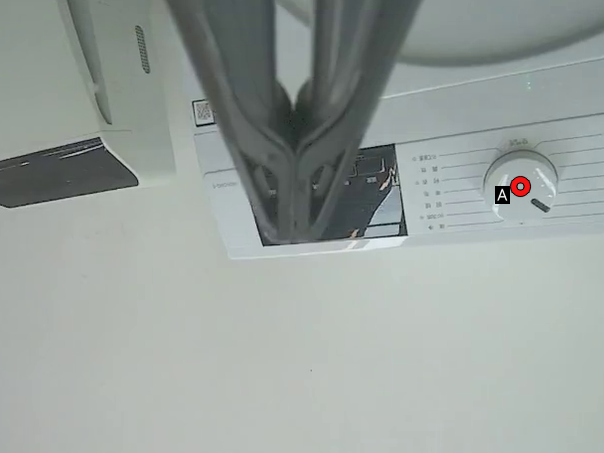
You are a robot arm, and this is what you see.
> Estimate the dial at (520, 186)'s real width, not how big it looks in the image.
0.059 m
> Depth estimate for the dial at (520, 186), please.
0.404 m
